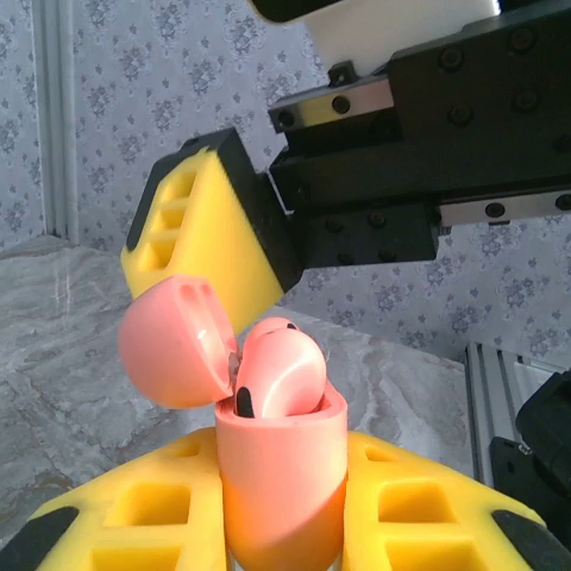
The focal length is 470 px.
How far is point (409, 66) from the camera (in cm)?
10.2
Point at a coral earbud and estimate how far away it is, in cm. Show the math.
Location: (282, 371)
Endpoints: (239, 369), (325, 369)
Size in pixels = 325 - 239 = 86 px
Real size: about 1.5 cm
Distance from the camera = focal length * real size / size in pixels = 470 * 1.5 / 86 = 8.2 cm
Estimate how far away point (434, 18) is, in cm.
9.8
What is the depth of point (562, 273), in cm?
64.3
